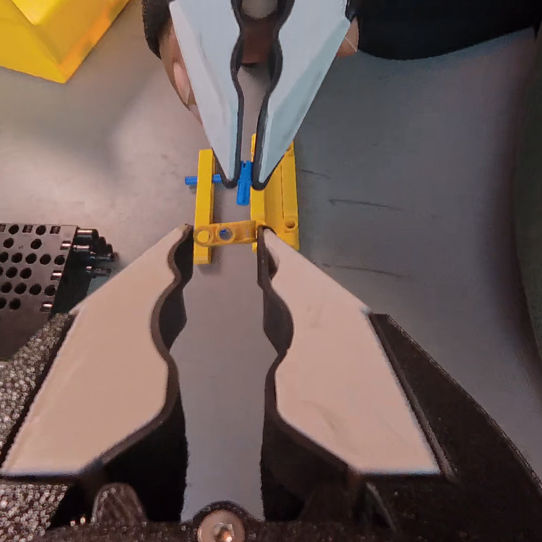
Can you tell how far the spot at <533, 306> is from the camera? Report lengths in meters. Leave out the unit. 0.176
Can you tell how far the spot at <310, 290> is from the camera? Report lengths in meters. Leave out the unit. 0.106
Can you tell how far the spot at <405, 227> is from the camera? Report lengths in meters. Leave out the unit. 0.211
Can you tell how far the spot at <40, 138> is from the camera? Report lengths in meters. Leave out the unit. 0.257
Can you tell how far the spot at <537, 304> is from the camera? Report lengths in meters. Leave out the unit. 0.174
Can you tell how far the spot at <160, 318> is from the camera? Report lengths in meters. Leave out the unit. 0.094
